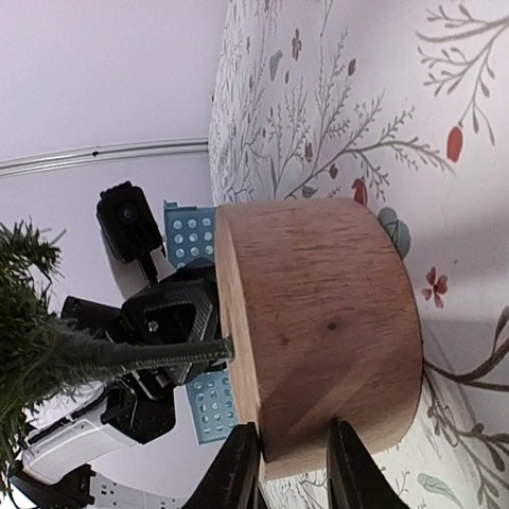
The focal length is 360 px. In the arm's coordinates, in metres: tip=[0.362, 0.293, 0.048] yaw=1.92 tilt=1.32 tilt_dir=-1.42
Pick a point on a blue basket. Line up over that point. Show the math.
Blue basket: pixel (189, 225)
Where the gripper would land: (297, 436)
Error right in the image: about -0.306 m
Error up in the image: about 0.013 m
Image right, in the arm's axes = (cos(yaw), sin(yaw)) = (cos(1.92), sin(1.92)) = (-0.342, 0.940)
Image up, in the arm's axes = (-sin(yaw), cos(yaw)) = (-0.940, -0.342)
Move = error right * image right + error up * image up = -0.306 * (-0.342, 0.940) + 0.013 * (-0.940, -0.342) = (0.092, -0.292) m
Target = tip + move = (0.362, 0.293) + (0.092, -0.292) = (0.454, 0.001) m
Length of the move = sqrt(0.092^2 + (-0.292)^2) = 0.306 m
Lined up to begin with (within 0.02 m)? 0.306 >= 0.02, so no
